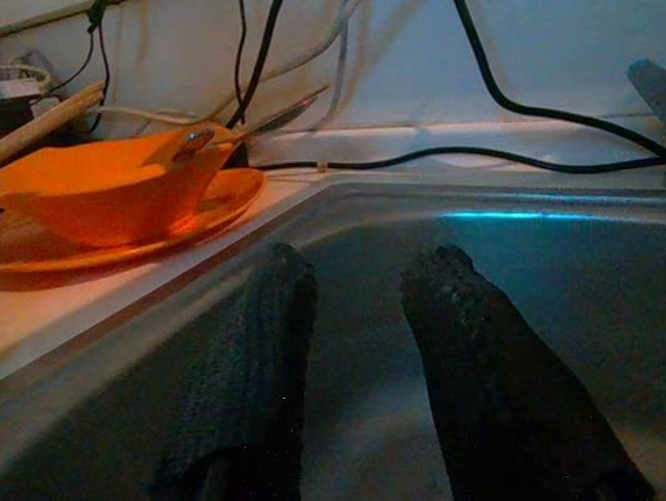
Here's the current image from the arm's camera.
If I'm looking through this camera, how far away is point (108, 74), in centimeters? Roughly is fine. 59 cm
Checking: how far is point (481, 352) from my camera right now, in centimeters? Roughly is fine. 7 cm
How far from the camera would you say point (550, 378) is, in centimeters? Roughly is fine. 6 cm
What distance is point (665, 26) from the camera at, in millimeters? 303 mm
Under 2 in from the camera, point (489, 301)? nope
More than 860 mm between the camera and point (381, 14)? nope
